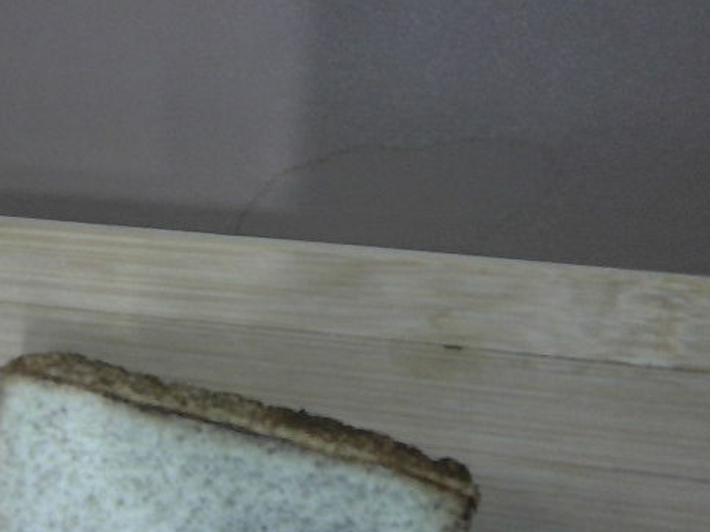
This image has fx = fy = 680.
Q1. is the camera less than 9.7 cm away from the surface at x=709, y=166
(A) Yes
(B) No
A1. B

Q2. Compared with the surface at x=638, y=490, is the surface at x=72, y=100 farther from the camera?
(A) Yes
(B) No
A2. A

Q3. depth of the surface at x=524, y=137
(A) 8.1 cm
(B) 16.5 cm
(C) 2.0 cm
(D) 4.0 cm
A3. B

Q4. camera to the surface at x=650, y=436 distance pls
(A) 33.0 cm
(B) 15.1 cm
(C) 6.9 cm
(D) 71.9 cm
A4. B

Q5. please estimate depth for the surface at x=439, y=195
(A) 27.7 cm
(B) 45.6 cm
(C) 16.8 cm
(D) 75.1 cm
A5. C

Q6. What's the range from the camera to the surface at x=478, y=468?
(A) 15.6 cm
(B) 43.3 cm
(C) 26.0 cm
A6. A

